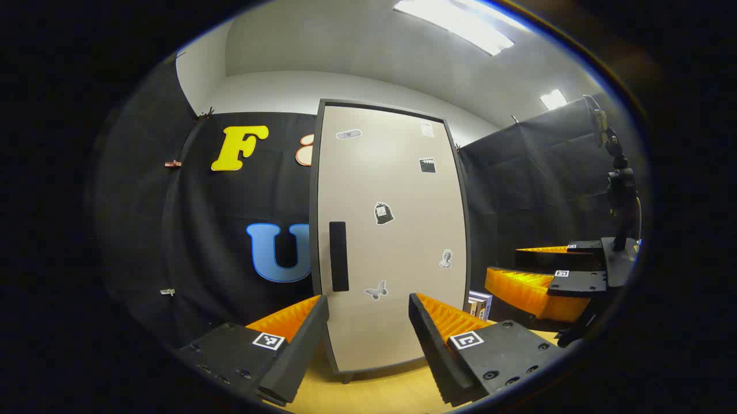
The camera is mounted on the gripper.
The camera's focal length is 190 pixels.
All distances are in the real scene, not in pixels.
distance the spot at column 435, row 133 and the spot at column 249, row 295
Answer in a sentence.
Answer: The distance is about 42.5 in.
Quick one: the spot at column 511, row 203 or the spot at column 249, row 295, which is farther out from the camera? Tell me briefly.
Answer: Probably the spot at column 511, row 203.
So how far is the spot at column 511, row 203 from the spot at column 356, row 344? Tell me briefly.
Answer: Looks like 52.7 in.
